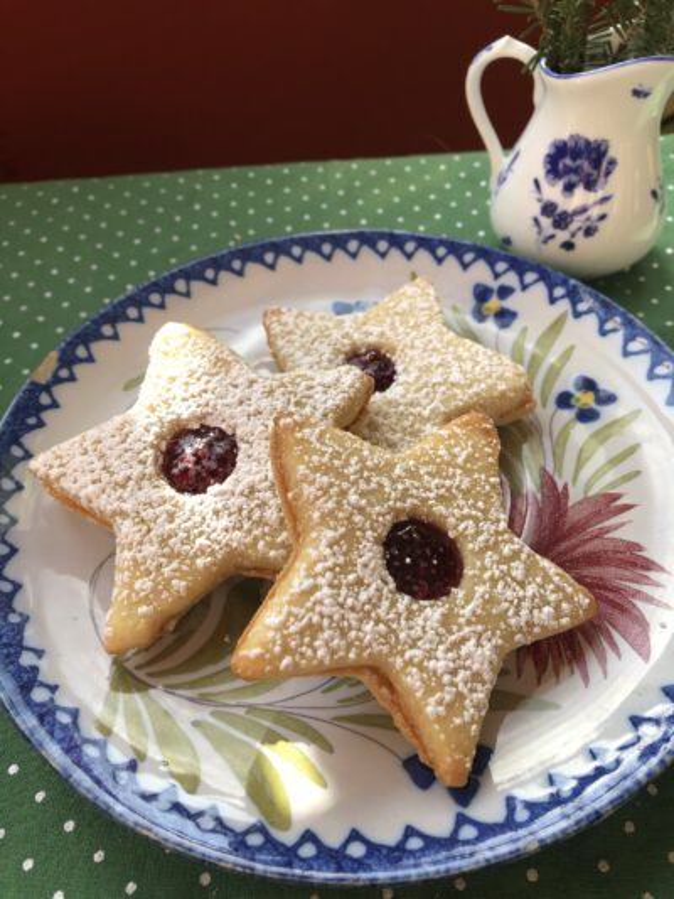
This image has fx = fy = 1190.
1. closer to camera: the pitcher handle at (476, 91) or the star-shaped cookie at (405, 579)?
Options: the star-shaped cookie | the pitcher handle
the star-shaped cookie
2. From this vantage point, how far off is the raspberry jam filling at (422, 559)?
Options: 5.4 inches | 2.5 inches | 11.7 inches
11.7 inches
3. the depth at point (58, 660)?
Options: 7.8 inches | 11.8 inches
11.8 inches
